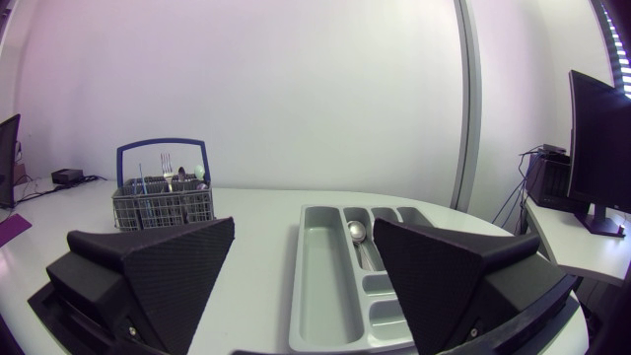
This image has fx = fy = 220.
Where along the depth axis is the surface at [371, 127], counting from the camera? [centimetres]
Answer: 79.3cm
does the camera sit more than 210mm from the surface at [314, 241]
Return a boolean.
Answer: true
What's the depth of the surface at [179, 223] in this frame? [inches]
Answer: 15.1in
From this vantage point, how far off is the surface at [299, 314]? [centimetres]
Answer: 22.0cm
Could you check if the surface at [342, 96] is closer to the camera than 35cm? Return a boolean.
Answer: false
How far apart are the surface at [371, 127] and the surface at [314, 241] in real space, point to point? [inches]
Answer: 19.8in
